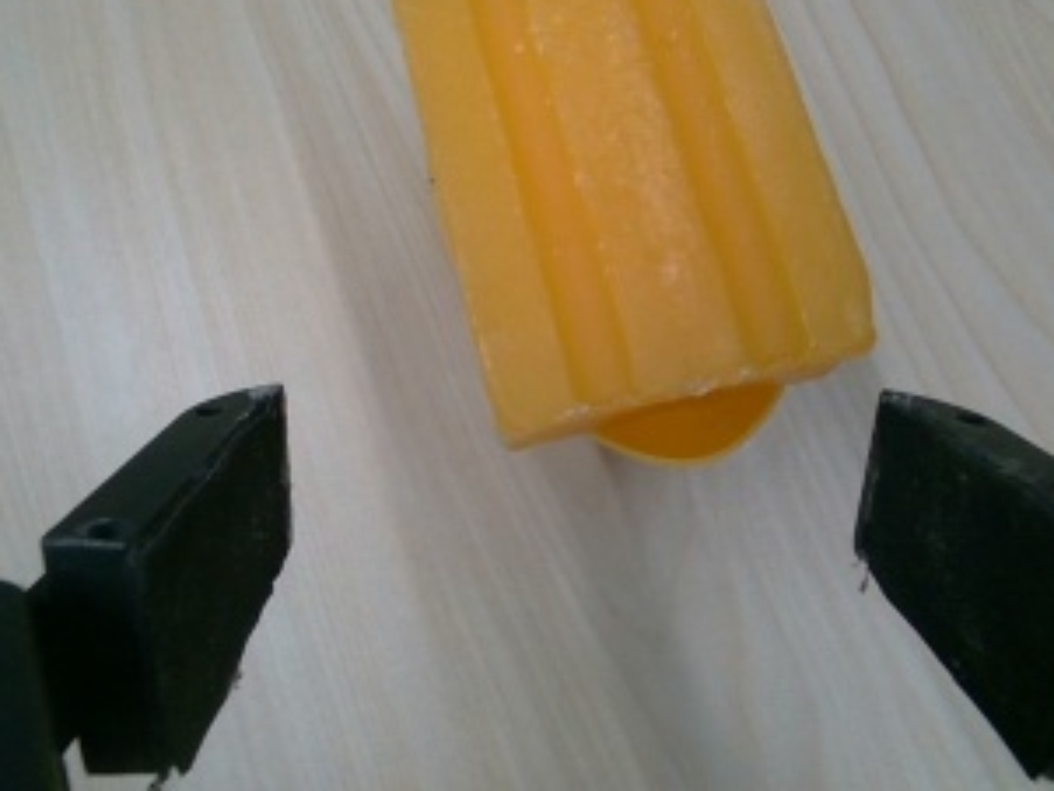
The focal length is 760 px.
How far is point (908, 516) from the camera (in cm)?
8.8
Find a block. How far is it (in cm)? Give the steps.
Pixel: (632, 169)
Edge pixels: (447, 232), (815, 132)
Apparent size = √((815 - 447)² + (232 - 132)²) = 381 px
True size ≈ 7.2 cm
Distance = focal length × true size / apparent size = 760 × 7.2 / 381 = 14.4 cm
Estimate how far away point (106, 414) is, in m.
0.216
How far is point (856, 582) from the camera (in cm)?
20.6
